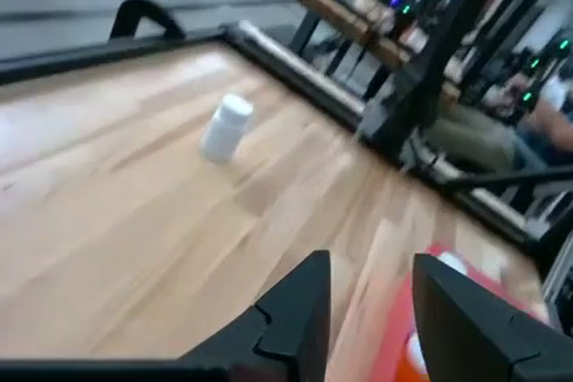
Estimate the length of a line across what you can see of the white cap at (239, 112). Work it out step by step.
Actual size ≈ 3.5 cm
Edges: (221, 104), (250, 118)
Size in the image = sqrt((250 - 221)^2 + (118 - 104)^2) = 32 px
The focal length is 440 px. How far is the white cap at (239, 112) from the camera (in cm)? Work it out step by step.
Distance = focal length * actual size / size in the image = 440 * 3.5 / 32 = 48.1 cm
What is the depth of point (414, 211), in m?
0.717
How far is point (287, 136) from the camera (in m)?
0.668
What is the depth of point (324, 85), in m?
0.888
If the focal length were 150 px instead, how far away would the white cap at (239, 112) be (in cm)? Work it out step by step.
Distance = focal length * actual size / size in the image = 150 * 3.5 / 32 = 16.4 cm
